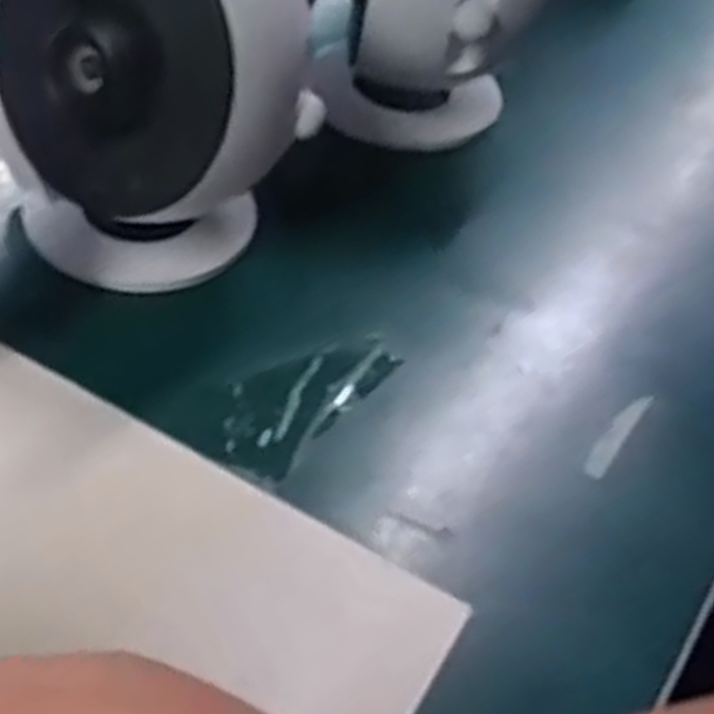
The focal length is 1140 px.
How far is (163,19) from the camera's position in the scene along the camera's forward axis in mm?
365

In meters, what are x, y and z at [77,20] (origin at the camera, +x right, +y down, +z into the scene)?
(-0.094, -0.113, 0.373)

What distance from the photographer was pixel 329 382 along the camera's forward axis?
41.1 centimetres

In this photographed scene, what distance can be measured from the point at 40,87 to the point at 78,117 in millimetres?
18

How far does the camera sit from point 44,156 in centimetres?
40.3

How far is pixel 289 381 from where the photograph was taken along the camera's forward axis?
1.348 feet

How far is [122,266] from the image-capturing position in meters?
0.43

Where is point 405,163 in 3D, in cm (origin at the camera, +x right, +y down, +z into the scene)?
(2.2, -9.1, 54.2)

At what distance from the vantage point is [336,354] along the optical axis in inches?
16.65

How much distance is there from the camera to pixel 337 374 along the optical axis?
41.5cm

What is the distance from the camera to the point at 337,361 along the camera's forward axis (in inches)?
16.51

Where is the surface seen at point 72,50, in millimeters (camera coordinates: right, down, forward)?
(-96, -104, 376)

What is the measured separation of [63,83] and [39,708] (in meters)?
0.28

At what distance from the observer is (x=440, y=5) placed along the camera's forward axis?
458 mm
